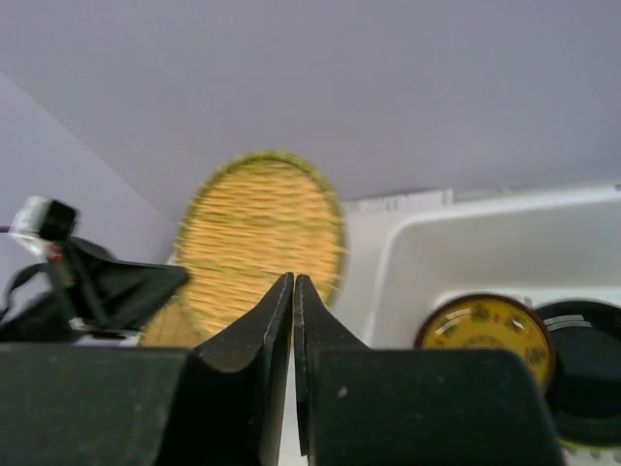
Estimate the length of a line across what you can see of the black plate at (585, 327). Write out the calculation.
True size ≈ 13.9 cm
Edge pixels: (579, 301), (579, 443)
Size in pixels = 443 - 301 = 142 px
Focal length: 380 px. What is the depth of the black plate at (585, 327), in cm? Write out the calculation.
Distance = focal length * true size / size in pixels = 380 * 13.9 / 142 = 37.2 cm
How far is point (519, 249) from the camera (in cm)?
44.9
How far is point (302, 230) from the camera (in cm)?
30.3
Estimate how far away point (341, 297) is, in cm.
67.0
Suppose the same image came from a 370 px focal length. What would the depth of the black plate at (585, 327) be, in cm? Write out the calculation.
Distance = focal length * true size / size in pixels = 370 * 13.9 / 142 = 36.2 cm
